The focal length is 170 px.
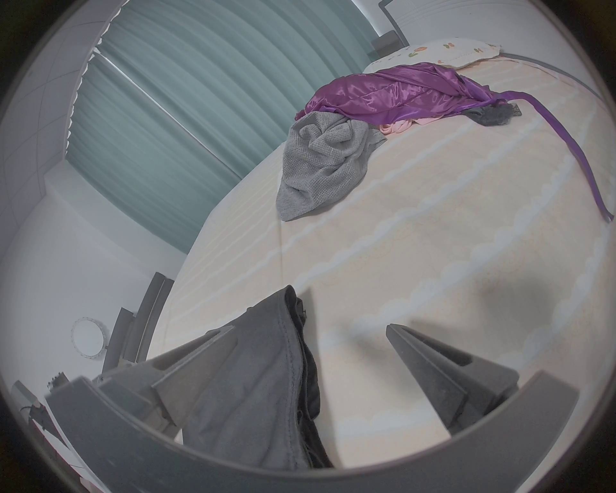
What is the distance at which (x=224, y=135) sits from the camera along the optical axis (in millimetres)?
1182

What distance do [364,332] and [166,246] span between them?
282.2 centimetres

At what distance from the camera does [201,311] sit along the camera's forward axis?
0.349m

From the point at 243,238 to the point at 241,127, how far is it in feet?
4.242

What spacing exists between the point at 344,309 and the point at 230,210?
77.8 cm

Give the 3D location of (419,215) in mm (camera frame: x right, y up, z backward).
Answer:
(111, 31, -146)

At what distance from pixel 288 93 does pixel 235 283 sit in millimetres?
1440

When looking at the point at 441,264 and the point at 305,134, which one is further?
the point at 305,134

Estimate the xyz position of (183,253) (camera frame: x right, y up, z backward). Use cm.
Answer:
(-190.6, -9.5, -217.9)

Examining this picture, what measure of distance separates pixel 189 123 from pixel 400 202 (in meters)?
1.748

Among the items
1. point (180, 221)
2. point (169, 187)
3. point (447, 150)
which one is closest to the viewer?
point (447, 150)

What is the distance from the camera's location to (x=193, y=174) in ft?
4.585

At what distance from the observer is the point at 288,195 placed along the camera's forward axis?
289 mm

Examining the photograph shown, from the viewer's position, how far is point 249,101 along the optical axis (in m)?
1.012

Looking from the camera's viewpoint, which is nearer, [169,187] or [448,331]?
[448,331]

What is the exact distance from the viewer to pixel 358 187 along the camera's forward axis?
9.02 inches

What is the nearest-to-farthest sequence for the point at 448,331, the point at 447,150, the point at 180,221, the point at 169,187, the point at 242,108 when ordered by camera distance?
1. the point at 448,331
2. the point at 447,150
3. the point at 242,108
4. the point at 169,187
5. the point at 180,221

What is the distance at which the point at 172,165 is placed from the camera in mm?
1288

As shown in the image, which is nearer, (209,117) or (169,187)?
(209,117)

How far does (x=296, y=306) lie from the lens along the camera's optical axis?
172 mm

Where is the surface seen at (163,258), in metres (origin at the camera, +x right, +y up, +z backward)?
(-2.050, -0.170, -1.887)

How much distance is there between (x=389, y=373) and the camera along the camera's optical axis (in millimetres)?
95

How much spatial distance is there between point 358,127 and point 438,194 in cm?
18.4
